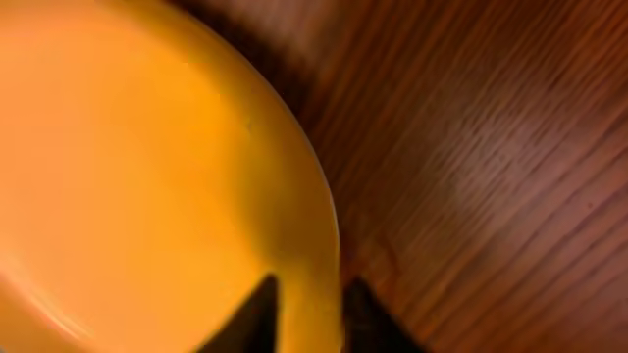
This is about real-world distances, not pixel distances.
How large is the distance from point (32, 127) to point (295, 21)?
0.110 meters

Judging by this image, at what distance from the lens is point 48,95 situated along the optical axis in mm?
117

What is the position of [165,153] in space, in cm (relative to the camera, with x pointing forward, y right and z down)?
(11.7, -5.4, -0.8)

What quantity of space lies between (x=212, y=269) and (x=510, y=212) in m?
0.122

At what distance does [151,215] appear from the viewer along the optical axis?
12.8 centimetres

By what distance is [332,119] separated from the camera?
0.117 metres

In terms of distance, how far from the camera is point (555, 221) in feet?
0.404

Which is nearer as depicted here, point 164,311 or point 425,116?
point 425,116

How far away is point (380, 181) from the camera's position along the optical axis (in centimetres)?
12.5

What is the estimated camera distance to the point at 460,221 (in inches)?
5.09

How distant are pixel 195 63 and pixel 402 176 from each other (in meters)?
0.084

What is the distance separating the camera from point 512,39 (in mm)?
100

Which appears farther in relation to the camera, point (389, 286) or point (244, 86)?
point (389, 286)

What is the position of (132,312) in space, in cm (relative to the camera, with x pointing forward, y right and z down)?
(14.9, -8.4, 6.5)

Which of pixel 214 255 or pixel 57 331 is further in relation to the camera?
pixel 57 331

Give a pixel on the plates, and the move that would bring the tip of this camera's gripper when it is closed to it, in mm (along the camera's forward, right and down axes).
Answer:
[148, 167], offset (26, -62, -38)

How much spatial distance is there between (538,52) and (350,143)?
0.067 metres

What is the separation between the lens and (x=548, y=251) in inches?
5.07
